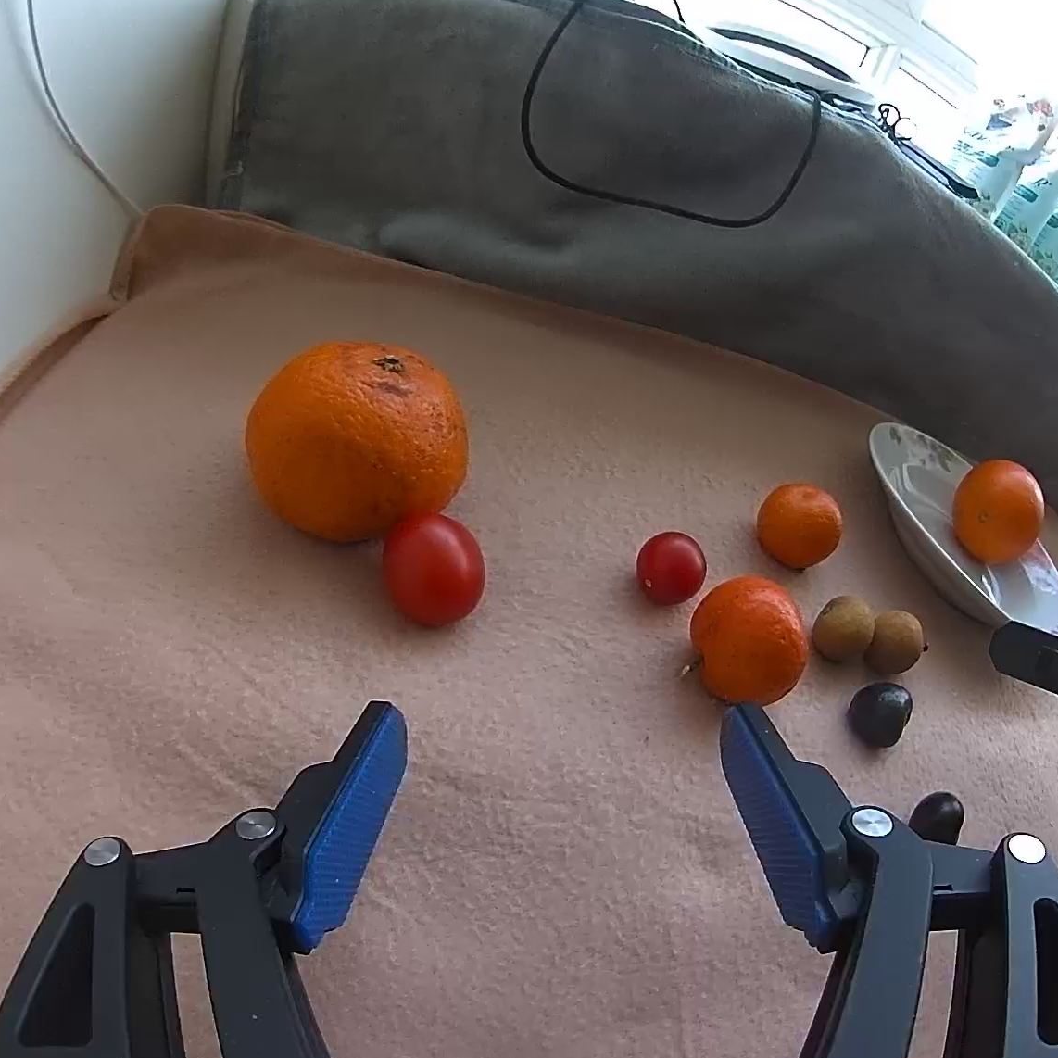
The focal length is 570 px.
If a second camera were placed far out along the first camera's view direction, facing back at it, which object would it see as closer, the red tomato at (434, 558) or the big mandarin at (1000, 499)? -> the big mandarin
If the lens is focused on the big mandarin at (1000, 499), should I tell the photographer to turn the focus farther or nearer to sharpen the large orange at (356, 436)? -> nearer
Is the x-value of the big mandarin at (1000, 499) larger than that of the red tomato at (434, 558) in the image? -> yes
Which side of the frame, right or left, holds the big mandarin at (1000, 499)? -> right
